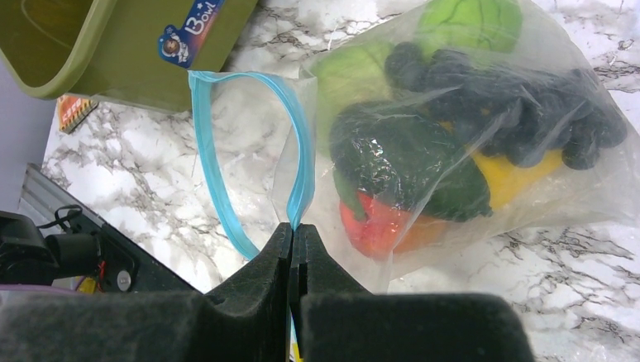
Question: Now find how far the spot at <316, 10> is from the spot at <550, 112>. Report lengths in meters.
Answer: around 0.259 metres

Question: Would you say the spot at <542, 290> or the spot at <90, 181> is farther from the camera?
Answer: the spot at <90, 181>

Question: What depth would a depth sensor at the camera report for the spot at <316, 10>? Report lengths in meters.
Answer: around 0.366 metres

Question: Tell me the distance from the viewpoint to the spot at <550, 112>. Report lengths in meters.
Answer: around 0.185 metres

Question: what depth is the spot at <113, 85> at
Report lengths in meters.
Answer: around 0.310 metres

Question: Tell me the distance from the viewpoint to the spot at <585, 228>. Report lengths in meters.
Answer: around 0.245 metres

